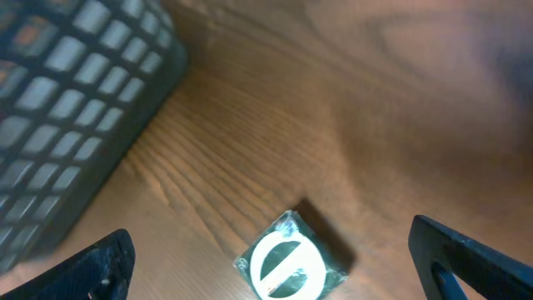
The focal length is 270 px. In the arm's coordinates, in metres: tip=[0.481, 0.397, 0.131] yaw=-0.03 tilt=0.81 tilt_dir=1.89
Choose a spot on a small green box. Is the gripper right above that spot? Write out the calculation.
Small green box: pixel (287, 266)
Where the gripper would land: (317, 243)
Offset right in the picture ≈ -0.023 m
Offset up in the picture ≈ -0.016 m
Picture right, in the arm's axes = (cos(yaw), sin(yaw)) = (cos(-0.03), sin(-0.03)) = (1.000, -0.030)
Picture up, in the arm's axes = (-sin(yaw), cos(yaw)) = (0.030, 1.000)
Move = offset right * picture right + offset up * picture up = -0.023 * (1.000, -0.030) + (-0.016) * (0.030, 1.000) = (-0.023, -0.015) m
Target = tip + move = (0.481, 0.397) + (-0.023, -0.015) = (0.458, 0.382) m
Distance to move = sqrt((-0.023)^2 + (-0.015)^2) = 0.027 m
Lined up (within 0.02 m)? 0.027 >= 0.02, so no
